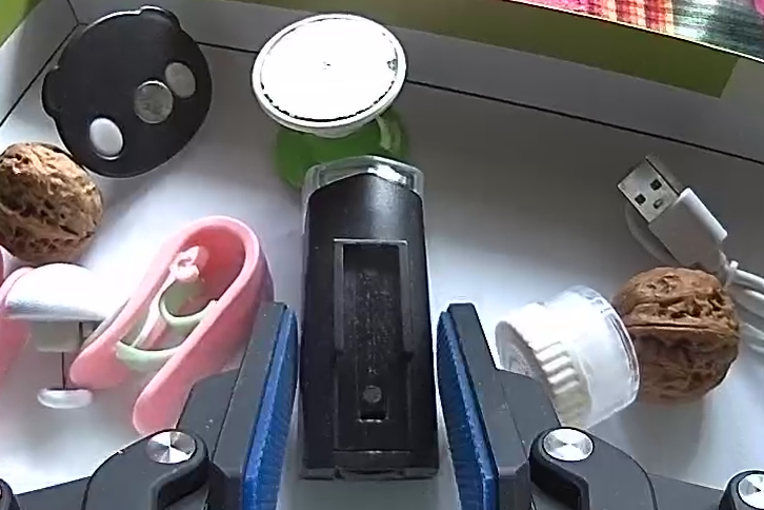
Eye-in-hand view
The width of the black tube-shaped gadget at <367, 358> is 2.4cm.
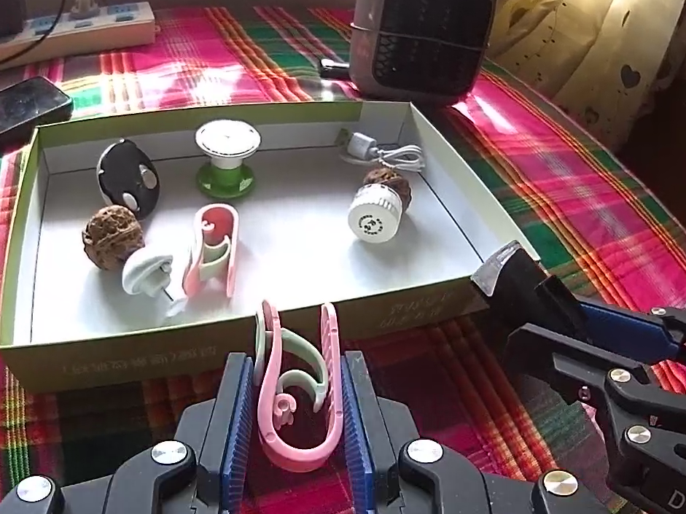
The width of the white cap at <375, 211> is 2.8cm.
